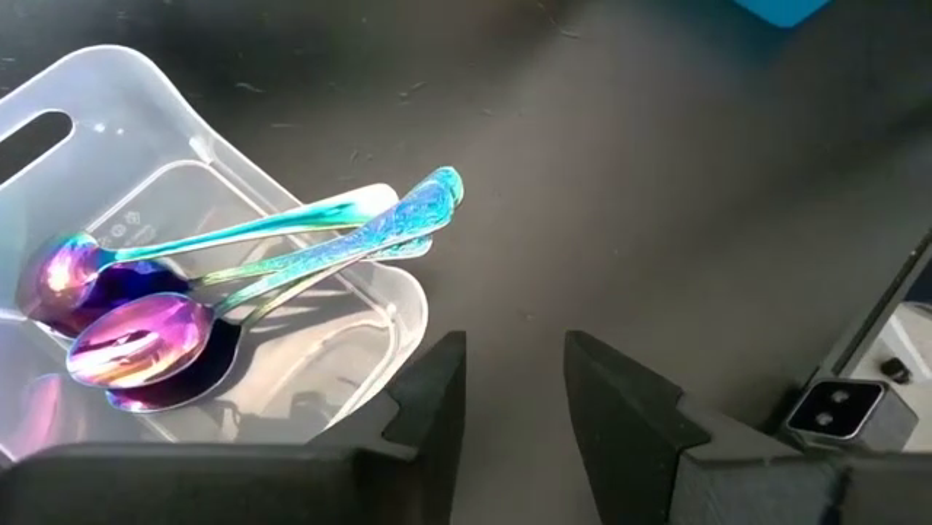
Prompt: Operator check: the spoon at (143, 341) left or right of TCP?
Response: left

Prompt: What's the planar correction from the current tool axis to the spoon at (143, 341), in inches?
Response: left: 6.6 in, down: 2.1 in

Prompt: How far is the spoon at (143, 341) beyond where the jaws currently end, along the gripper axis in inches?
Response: roughly 4.0 in

